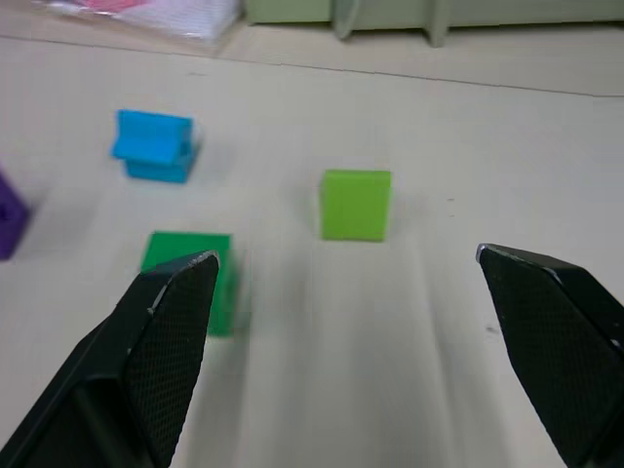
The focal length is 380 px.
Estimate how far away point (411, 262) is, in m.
0.186
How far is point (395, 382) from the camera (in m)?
0.148
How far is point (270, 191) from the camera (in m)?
0.211
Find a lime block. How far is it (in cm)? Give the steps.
Position in the image: (356, 204)
Edge pixels: (319, 204), (389, 207)
Apparent size = sqrt((389 - 319)^2 + (207 - 204)^2) = 70 px
Real size ≈ 3.2 cm
Depth = focal length * real size / apparent size = 380 * 3.2 / 70 = 17.4 cm
